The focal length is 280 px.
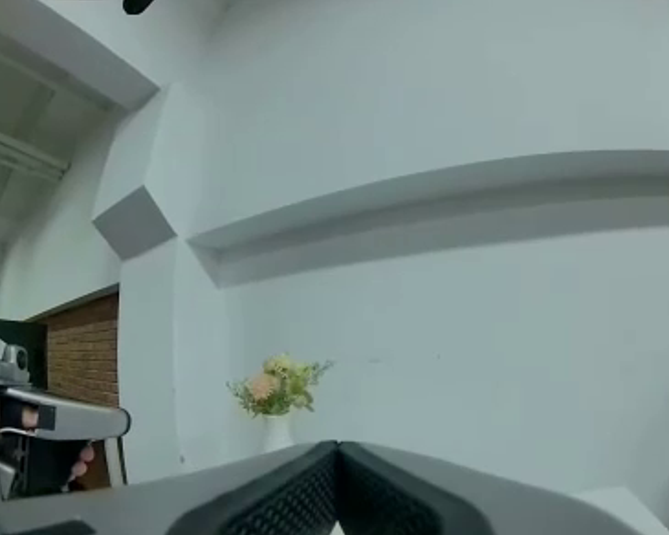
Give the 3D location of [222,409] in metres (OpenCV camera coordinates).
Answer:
(-0.402, 0.494, 0.868)

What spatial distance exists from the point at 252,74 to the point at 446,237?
3.133ft

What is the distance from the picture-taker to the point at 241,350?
0.891m

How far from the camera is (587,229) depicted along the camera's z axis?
1.883 ft

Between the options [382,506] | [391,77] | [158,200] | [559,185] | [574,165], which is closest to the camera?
[382,506]

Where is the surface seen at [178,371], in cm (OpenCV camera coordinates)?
(-49.1, 31.3, 76.7)

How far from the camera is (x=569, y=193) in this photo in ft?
2.006

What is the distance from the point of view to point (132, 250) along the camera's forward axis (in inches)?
37.74

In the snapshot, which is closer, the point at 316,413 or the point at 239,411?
the point at 316,413

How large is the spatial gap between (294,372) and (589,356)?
2.318 feet

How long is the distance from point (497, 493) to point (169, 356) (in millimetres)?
937

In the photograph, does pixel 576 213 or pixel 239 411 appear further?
pixel 239 411

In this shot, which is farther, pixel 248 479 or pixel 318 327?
pixel 318 327

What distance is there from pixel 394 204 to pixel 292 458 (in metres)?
0.754

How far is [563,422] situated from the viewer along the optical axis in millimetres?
493

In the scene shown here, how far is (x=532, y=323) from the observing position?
0.585 metres

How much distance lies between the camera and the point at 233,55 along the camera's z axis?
105.5 cm

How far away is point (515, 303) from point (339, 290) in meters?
0.477

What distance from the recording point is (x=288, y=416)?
0.491m

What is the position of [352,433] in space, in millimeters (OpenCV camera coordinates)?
(49, 462, 690)

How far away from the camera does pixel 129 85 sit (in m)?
0.908

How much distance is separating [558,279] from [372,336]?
51.1 centimetres

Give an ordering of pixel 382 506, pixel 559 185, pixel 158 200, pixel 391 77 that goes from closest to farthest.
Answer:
pixel 382 506 < pixel 559 185 < pixel 391 77 < pixel 158 200
